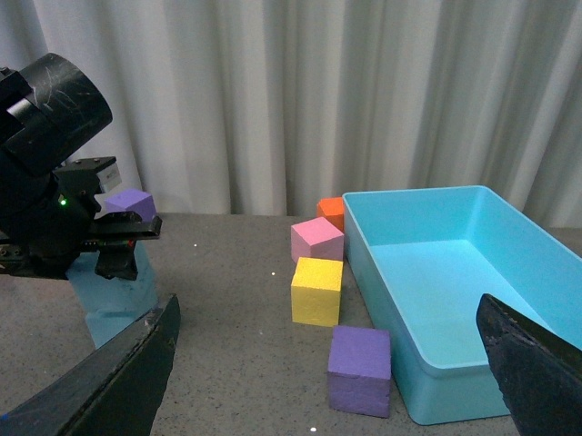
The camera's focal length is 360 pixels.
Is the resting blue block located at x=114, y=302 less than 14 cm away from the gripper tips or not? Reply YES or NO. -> NO
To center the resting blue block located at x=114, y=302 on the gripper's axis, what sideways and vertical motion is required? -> left by 19.4 cm, down by 19.1 cm
